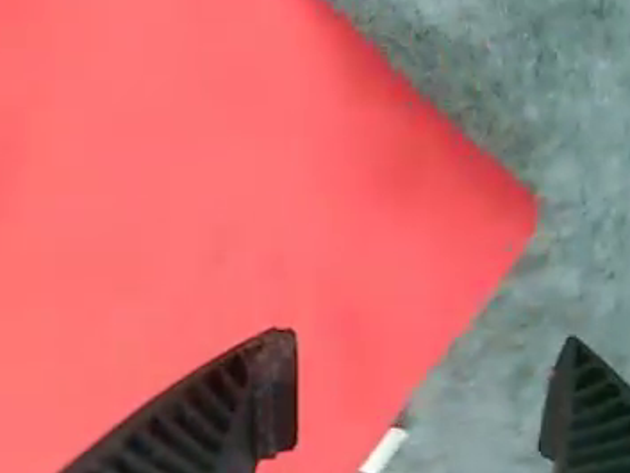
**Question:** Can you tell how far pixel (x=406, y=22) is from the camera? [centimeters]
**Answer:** The depth is 17.6 cm.

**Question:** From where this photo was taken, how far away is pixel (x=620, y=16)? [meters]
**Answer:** Pixel (x=620, y=16) sits about 0.174 m away.

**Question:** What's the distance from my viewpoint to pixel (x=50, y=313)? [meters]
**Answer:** Depth: 0.197 m.

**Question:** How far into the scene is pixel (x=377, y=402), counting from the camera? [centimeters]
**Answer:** That's 20.2 cm.

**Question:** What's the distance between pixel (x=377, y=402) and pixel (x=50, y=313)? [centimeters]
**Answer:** It comes to 8.2 cm.

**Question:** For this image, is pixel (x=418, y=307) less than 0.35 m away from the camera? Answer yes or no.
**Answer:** yes

